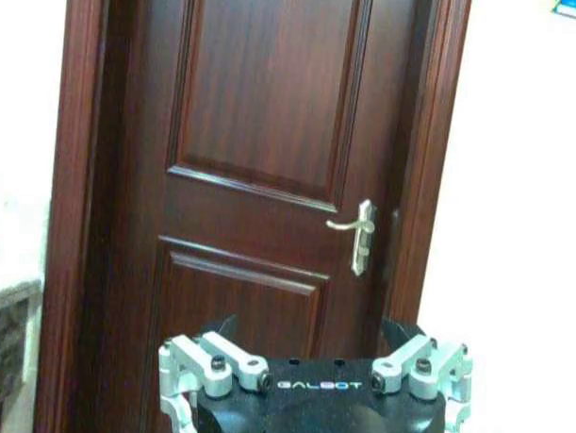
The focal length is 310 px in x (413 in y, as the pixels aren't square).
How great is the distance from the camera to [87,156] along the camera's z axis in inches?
26.51

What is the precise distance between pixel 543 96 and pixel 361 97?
0.400m

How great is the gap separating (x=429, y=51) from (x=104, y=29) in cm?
70.7

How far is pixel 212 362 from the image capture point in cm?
13.5

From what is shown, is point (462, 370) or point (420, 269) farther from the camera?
point (420, 269)

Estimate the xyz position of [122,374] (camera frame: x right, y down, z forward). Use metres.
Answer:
(-0.438, 0.314, 0.811)

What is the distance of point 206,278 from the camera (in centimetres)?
79.3

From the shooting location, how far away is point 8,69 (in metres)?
0.683

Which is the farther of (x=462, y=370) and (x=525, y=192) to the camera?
(x=525, y=192)

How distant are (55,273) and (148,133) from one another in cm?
31.2

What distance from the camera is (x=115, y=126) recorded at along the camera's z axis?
0.738 meters

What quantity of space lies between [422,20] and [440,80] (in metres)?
0.139

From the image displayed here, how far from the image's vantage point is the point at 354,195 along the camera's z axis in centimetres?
78.1

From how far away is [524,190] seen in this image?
26.94 inches

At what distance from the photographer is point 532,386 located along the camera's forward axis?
27.70 inches

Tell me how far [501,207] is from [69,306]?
987 mm

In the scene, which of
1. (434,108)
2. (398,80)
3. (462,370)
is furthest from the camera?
(398,80)

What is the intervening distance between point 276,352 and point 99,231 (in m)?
0.483

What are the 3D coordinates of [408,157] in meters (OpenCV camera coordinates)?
(0.273, -0.101, 0.688)

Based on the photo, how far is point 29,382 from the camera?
70.9cm

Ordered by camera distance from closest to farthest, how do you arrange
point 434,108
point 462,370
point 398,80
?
point 462,370
point 434,108
point 398,80

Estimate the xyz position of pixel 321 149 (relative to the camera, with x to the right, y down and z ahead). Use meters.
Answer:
(0.086, -0.127, 0.777)

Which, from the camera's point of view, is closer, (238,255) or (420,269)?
(420,269)
